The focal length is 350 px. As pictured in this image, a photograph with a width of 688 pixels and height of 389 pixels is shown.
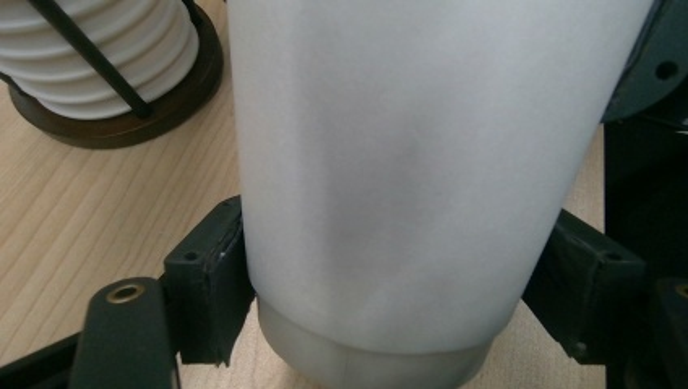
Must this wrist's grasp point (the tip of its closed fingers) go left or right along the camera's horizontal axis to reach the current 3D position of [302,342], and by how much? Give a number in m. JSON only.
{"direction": "left", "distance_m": 0.018}

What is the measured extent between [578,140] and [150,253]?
0.535ft

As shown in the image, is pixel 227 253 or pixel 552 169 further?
pixel 227 253

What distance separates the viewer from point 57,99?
0.157m

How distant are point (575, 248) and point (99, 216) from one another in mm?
185

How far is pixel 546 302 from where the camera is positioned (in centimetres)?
7.9

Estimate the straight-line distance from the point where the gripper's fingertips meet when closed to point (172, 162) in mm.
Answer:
115

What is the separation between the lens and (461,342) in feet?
0.209

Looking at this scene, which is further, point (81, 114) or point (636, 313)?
point (81, 114)

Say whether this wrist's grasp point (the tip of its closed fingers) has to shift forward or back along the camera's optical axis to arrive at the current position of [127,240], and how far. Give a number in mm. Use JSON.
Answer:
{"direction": "forward", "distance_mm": 45}

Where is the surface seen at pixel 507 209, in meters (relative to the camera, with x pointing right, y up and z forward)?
(0.024, -0.002, 0.053)

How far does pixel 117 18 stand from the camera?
0.453 ft

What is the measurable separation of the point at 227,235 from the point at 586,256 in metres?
0.073

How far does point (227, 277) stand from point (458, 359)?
0.160ft

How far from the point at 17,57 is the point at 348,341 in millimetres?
166

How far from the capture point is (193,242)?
0.073m

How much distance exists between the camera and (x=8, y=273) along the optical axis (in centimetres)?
15.2

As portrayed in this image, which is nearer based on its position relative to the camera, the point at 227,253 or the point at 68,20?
the point at 227,253

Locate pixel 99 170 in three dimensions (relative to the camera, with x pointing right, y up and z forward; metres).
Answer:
(-0.121, 0.012, 0.173)

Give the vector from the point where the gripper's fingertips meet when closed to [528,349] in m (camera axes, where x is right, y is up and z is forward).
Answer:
(0.063, -0.054, 0.025)

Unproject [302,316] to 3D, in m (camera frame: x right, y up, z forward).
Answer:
(-0.008, -0.023, 0.065)

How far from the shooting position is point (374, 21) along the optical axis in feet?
0.133

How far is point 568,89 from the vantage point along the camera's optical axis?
0.046m

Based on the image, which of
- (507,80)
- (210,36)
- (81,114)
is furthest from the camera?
(210,36)

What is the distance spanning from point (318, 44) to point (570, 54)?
0.102 ft

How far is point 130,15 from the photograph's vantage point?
5.58 inches

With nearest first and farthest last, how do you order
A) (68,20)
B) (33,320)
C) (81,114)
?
(68,20)
(33,320)
(81,114)
